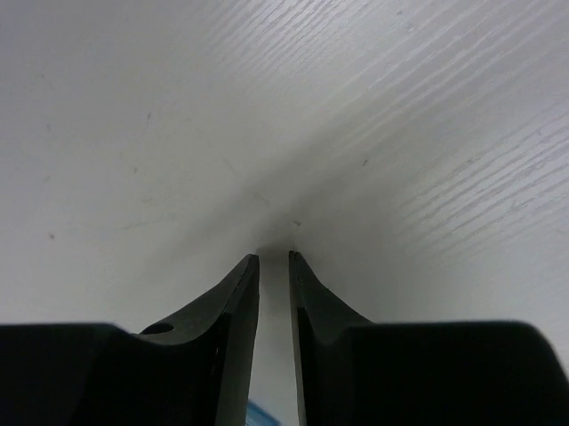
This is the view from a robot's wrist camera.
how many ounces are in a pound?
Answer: there are 16 ounces in a pound.
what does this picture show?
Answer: a close-up of a black gripper's two fingers over a pale, scuffed surface, with a bit of something blue at the bottom.
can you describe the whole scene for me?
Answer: a pale grey-white surface fills most of the view, with small dark specks and soft streaky shadows across it. two dark gripper fingers come in from the bottom with their tips close together. a small bit of something blue shows between them at the bottom edge.
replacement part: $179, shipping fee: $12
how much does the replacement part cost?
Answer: $179
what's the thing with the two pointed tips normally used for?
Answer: it's used for grasping and picking up objects.
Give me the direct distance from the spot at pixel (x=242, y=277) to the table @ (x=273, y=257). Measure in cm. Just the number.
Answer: 4.0
